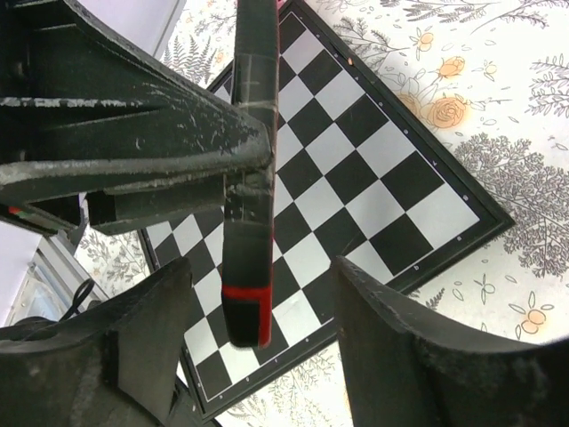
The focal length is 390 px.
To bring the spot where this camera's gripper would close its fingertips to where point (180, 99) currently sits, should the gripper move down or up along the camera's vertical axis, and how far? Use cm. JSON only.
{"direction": "up", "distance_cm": 5.8}

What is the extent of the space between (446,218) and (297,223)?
0.123m

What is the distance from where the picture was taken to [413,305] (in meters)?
0.096

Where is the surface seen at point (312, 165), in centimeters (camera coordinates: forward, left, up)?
(35.2, -2.5, 4.3)

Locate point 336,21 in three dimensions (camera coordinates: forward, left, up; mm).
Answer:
(398, -53, 196)

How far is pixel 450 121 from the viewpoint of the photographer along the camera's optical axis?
318 millimetres

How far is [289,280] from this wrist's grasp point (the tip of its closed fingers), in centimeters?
19.5

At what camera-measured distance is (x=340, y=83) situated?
0.355 m

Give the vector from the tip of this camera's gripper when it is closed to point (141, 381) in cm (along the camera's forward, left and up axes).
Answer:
(-6.0, 2.4, -2.0)

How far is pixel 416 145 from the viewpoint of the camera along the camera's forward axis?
30.6cm

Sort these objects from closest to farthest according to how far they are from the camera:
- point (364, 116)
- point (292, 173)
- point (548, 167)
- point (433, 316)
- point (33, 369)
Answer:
point (33, 369)
point (433, 316)
point (548, 167)
point (364, 116)
point (292, 173)

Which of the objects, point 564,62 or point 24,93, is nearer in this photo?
point 24,93

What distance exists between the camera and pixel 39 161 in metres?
0.115

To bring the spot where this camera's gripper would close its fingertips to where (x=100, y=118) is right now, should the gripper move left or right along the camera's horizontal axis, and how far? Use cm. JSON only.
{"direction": "left", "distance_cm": 4.9}

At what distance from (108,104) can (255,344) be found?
0.297ft

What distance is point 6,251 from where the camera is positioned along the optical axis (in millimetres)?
604

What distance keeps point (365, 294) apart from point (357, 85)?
280mm

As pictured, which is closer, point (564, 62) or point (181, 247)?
point (564, 62)

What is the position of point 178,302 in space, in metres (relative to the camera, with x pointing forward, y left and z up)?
(0.126, 0.036, -0.030)

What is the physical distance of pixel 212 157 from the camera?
121mm

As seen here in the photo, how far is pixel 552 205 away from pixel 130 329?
0.288m

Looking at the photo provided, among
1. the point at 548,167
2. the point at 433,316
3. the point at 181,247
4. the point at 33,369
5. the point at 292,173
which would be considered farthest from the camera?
the point at 181,247

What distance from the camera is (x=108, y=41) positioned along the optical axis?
0.122 metres

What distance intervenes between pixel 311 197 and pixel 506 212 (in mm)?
149

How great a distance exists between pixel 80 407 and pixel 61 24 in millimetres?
124

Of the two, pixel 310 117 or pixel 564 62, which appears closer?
pixel 564 62

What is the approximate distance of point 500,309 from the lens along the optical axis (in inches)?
10.72
